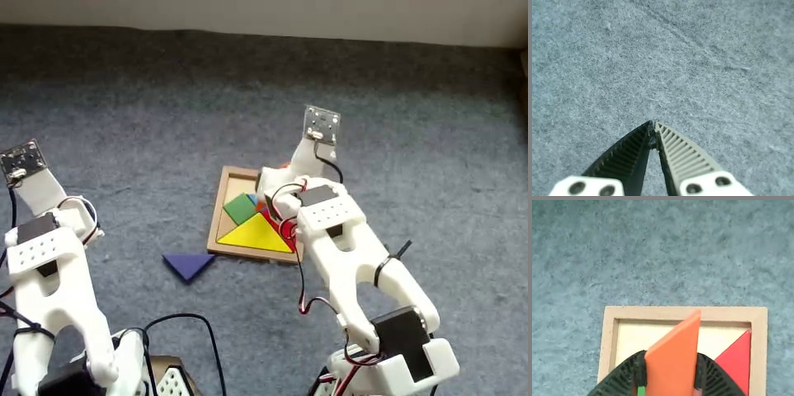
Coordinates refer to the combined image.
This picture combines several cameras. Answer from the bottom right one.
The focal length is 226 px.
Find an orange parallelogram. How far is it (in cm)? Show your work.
Pixel: (672, 371)
Edge pixels: (645, 366), (695, 370)
Size in pixels = √((695 - 645)² + (370 - 366)²) = 50 px
Actual size ≈ 2.5 cm
Distance = focal length · actual size / size in pixels = 226 · 2.5 / 50 = 11.3 cm
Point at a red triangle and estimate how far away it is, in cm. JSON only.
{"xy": [736, 358], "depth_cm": 14.4}
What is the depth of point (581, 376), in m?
0.187
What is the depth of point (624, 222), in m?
0.195
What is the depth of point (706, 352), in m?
0.158
